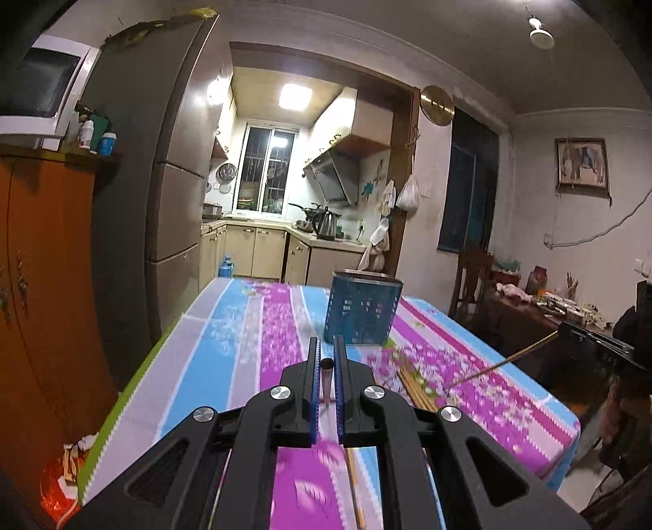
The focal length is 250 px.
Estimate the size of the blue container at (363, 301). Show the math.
True size ≈ 15.4 cm
Edge pixels: (357, 343), (368, 272)
Size in the image = sqrt((368 - 357)^2 + (343 - 272)^2) = 72 px
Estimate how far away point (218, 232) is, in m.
2.386
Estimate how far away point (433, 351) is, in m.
0.528
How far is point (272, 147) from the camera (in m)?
3.375
